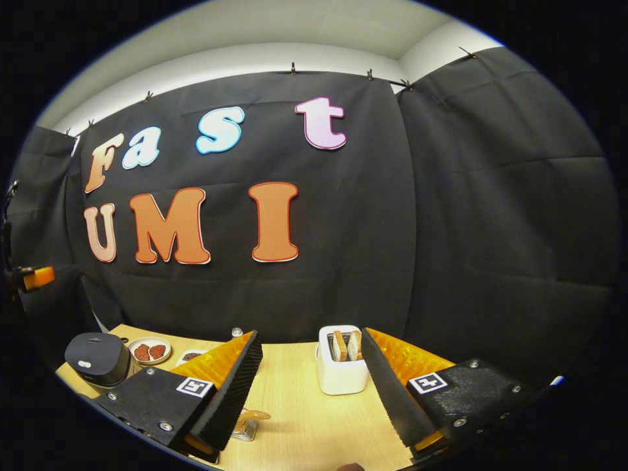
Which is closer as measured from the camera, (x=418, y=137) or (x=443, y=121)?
(x=443, y=121)

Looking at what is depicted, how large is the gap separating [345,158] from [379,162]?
13.1 cm

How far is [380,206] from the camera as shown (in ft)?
2.36

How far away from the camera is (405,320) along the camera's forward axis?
0.74 metres

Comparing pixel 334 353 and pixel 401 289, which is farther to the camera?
pixel 401 289

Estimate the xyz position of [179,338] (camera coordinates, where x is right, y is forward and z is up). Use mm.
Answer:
(-581, 655, -505)

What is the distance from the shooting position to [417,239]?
73.2cm

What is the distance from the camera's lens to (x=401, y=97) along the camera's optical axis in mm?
738

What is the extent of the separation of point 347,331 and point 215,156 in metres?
0.79

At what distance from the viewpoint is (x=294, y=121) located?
0.68 meters

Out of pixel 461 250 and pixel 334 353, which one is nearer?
pixel 334 353

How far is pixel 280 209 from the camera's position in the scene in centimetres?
69.1

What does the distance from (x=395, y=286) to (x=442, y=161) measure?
563 mm

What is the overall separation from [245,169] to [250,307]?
22.43 inches

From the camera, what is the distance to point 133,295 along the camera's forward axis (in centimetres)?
65.4

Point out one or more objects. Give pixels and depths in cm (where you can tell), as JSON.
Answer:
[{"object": "wooden table", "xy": [306, 405]}, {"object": "white holder", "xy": [340, 360], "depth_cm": 39.0}, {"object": "small shaker", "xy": [237, 333]}, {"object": "rice cooker", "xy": [97, 358]}]

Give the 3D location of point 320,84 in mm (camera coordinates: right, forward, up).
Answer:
(35, 677, 746)

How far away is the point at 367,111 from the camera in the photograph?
71.4 centimetres
